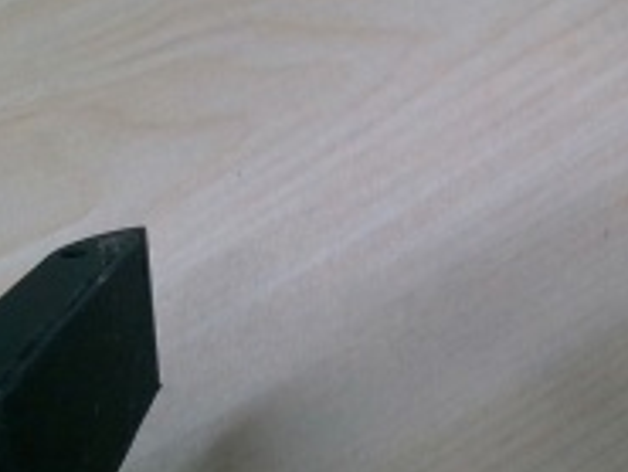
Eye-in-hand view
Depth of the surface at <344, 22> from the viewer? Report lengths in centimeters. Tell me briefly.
The estimated depth of the surface at <344, 22> from the camera is 15.4 centimeters.
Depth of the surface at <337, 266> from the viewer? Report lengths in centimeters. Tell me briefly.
The estimated depth of the surface at <337, 266> from the camera is 12.8 centimeters.
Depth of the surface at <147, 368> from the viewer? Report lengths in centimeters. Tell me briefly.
The estimated depth of the surface at <147, 368> from the camera is 9.9 centimeters.
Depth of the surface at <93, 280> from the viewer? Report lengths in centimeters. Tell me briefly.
The estimated depth of the surface at <93, 280> from the camera is 8.4 centimeters.
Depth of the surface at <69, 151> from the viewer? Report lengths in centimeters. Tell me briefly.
The estimated depth of the surface at <69, 151> from the camera is 14.6 centimeters.
